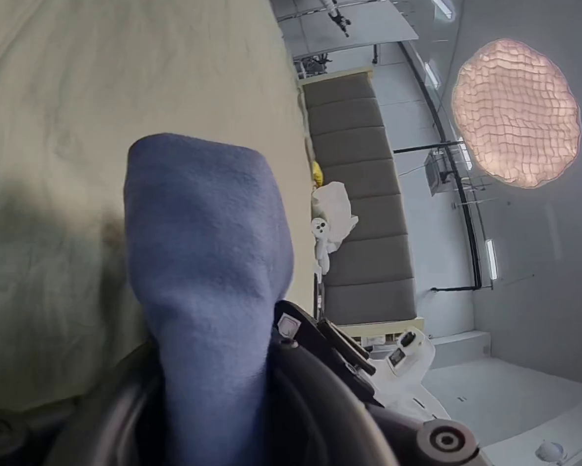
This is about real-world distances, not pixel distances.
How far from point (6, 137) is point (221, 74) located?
0.853 ft

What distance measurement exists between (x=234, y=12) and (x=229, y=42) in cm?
12.1

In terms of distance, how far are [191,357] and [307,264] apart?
65.9cm

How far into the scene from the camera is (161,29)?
15.5 centimetres

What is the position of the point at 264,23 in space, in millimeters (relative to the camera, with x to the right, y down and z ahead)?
(-43, -571, 622)

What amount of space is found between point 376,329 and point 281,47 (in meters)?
1.04

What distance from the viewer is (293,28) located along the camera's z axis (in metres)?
2.77

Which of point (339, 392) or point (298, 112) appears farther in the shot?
point (298, 112)

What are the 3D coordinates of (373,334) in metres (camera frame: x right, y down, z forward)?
(0.297, 0.349, 0.921)

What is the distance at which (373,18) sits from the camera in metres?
2.52

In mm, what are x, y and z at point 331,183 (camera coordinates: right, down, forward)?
(152, -181, 1028)

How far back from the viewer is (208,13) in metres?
0.25

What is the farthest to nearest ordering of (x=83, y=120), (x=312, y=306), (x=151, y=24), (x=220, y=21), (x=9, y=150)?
(x=312, y=306) → (x=220, y=21) → (x=151, y=24) → (x=83, y=120) → (x=9, y=150)

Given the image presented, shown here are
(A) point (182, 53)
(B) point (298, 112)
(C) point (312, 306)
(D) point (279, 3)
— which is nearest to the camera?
(A) point (182, 53)

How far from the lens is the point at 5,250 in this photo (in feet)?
0.19

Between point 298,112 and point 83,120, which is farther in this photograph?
point 298,112

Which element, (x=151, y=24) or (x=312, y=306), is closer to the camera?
(x=151, y=24)

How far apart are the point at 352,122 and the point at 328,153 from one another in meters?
0.19

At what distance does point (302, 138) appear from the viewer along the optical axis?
0.91m

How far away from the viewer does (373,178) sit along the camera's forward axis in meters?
1.09

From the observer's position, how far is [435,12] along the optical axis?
539.6 centimetres

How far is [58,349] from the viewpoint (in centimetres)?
7.4

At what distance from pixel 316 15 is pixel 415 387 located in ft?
12.43
